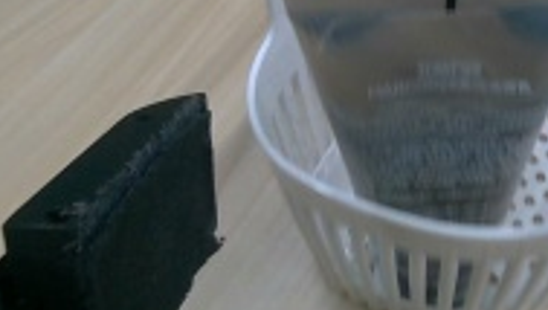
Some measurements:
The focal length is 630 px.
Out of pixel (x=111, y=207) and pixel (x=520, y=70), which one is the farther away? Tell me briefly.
Pixel (x=520, y=70) is more distant.

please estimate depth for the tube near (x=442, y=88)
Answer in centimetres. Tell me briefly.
The camera is 13.1 cm from the tube near (x=442, y=88).

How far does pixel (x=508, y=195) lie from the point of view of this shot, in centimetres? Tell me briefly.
I'd say 15.9 cm.

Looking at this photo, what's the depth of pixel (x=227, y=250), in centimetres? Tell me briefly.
I'd say 25.4 cm.

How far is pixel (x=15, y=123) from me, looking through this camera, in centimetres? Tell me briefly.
Looks like 30.6 cm.

